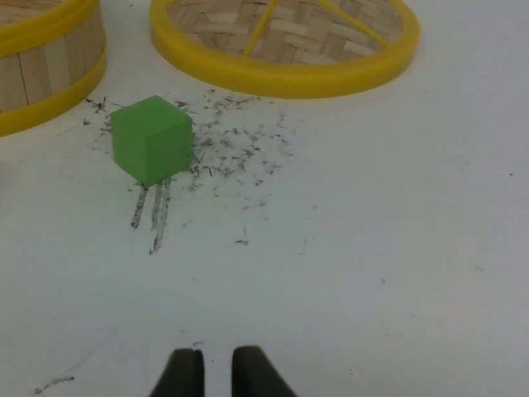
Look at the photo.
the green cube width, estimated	0.050 metres.
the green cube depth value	0.322 metres.
